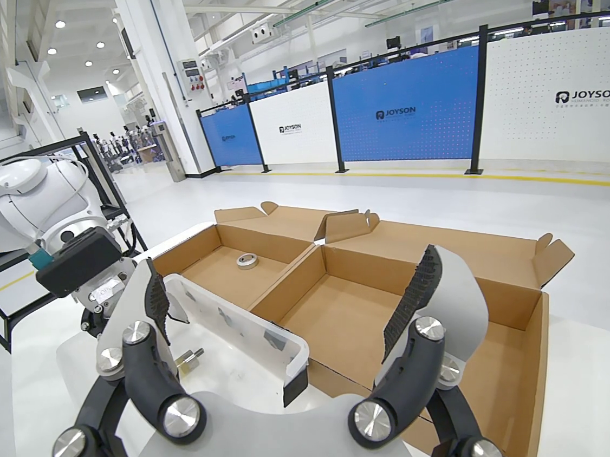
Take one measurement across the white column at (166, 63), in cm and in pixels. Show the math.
True span ≈ 89.4 cm
Endpoints: (138, 72), (198, 55)
Span in pixels = √((198 - 138)² + (72 - 55)²) = 62 px
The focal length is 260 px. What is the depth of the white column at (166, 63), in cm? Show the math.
Distance from the camera = focal length × true span / span in pixels = 260 × 89.4 / 62 = 374.9 cm
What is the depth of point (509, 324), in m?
0.33
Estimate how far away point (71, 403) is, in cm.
37.2
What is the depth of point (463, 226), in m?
1.73
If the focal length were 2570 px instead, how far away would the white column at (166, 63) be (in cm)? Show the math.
Distance from the camera = focal length × true span / span in pixels = 2570 × 89.4 / 62 = 3705.8 cm
